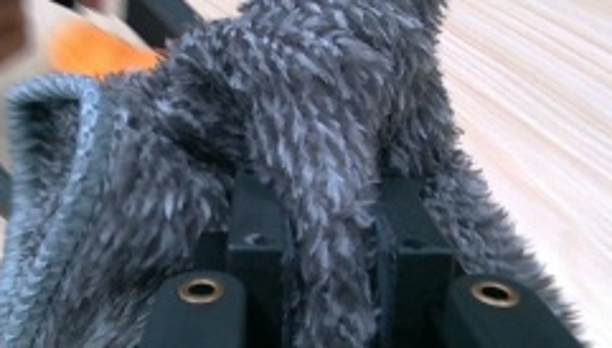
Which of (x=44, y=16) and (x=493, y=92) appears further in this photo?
(x=44, y=16)

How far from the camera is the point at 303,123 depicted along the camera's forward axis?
0.272 feet

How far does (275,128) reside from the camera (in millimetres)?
84

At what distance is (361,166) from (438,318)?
0.024m

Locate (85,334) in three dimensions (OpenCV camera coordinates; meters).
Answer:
(-0.036, 0.026, 0.087)

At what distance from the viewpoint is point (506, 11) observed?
34.3 cm

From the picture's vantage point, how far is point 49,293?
8.5 cm

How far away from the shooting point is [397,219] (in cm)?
8.0

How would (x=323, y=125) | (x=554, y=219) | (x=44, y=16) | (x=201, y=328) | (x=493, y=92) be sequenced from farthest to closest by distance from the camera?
1. (x=44, y=16)
2. (x=493, y=92)
3. (x=554, y=219)
4. (x=323, y=125)
5. (x=201, y=328)

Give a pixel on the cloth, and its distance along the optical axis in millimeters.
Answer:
[321,87], 84 millimeters

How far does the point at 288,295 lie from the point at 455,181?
41mm

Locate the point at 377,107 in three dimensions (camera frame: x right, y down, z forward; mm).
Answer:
(11, -10, 88)

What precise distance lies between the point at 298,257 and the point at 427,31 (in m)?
0.044

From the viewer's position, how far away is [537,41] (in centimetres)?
31.9

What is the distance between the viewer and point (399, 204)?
0.085 meters

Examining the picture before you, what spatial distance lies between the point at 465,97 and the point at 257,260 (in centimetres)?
23.9

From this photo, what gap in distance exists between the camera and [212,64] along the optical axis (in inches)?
3.43

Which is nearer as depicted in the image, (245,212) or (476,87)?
(245,212)
